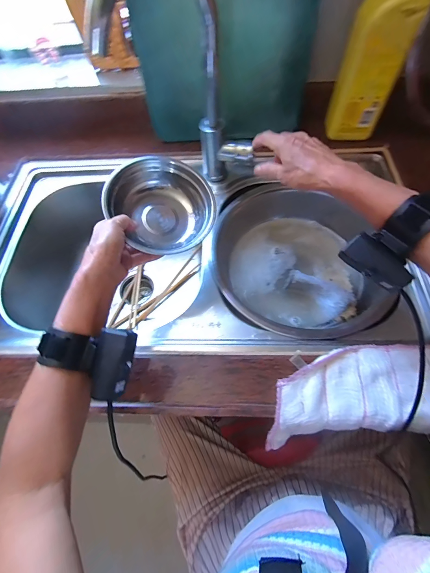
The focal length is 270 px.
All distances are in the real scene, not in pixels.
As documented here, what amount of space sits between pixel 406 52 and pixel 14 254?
0.76m

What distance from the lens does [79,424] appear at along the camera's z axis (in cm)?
27.1

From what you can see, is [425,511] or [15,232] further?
[425,511]

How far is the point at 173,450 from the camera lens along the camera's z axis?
543mm

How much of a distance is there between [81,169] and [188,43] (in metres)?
0.32

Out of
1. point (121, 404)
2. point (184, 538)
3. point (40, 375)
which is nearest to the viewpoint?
point (40, 375)

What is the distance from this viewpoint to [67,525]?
0.22m

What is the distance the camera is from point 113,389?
0.27 metres

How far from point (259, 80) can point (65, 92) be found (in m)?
0.40

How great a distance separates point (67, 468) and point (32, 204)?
51.3cm

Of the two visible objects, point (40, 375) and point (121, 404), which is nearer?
point (40, 375)

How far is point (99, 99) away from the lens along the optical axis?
1.862 ft

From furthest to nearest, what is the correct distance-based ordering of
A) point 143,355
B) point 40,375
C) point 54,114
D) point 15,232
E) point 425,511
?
point 425,511
point 54,114
point 15,232
point 143,355
point 40,375

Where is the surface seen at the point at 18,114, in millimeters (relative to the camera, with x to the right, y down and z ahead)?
(-420, -367, 584)

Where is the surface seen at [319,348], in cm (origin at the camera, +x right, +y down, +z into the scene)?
(14.6, 8.6, 38.0)

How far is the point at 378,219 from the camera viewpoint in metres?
0.28

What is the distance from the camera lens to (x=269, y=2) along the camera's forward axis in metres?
0.43

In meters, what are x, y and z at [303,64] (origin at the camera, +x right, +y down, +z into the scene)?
(0.157, -0.394, 0.486)

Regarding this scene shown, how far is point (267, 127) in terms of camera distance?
21.89 inches

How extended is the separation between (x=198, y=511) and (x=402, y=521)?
0.35 meters

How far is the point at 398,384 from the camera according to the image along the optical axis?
1.116 feet

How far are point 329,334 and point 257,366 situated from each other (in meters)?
0.12
